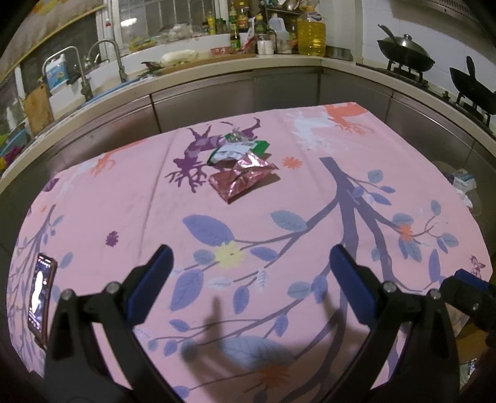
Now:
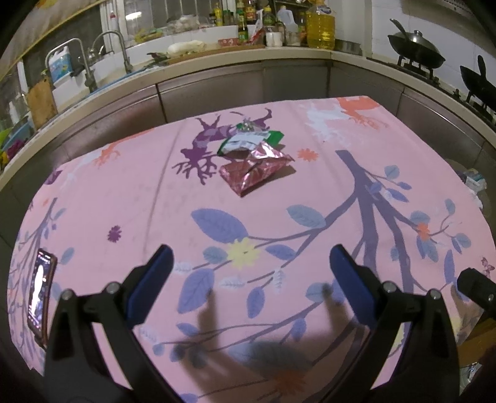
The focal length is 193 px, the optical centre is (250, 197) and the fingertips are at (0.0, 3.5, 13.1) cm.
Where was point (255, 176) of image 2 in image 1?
[241, 185]
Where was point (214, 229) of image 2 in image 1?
[203, 234]
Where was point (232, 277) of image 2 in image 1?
[219, 277]
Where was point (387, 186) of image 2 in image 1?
[370, 190]
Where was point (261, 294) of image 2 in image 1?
[246, 292]
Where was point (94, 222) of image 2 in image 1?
[91, 229]
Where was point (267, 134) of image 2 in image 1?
[253, 144]
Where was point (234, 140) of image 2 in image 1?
[222, 150]
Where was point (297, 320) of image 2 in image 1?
[279, 316]
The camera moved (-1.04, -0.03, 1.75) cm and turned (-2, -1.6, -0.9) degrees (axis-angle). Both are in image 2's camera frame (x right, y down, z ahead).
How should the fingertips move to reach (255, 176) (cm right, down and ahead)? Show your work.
In image 1: (241, 185)
Lens distortion: small
With the camera's turn undone = (241, 185) rotated by (2, 1.6, 0.9) degrees = (247, 178)
Parallax in x = 247 − 255 = -8 px, too small to triangulate
Depth by eye ≈ 22.8 cm
Right of the camera = (x − centre x) × depth / focal length = (255 − 250) × 22.8 / 193 = 0.6 cm
Down from the camera = (y − centre y) × depth / focal length = (176 − 197) × 22.8 / 193 = -2.5 cm
From the fingertips = (right, down, depth) − fingertips = (0.6, -2.5, 22.8) − (0.0, 3.5, 13.1) = (0.6, -6.0, 9.7) cm
Between the fingers? no
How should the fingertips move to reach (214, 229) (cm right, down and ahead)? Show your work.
In image 1: (203, 234)
Lens distortion: small
With the camera's turn undone = (203, 234) rotated by (2, 1.6, 0.9) degrees = (208, 226)
Parallax in x = 208 − 214 = -6 px, too small to triangulate
Depth by eye ≈ 20.0 cm
Right of the camera ≈ -3.9 cm
Down from the camera ≈ 3.5 cm
From the fingertips = (right, down, depth) − fingertips = (-3.9, 3.5, 20.0) − (0.0, 3.5, 13.1) = (-3.9, 0.0, 6.9) cm
Between the fingers? no
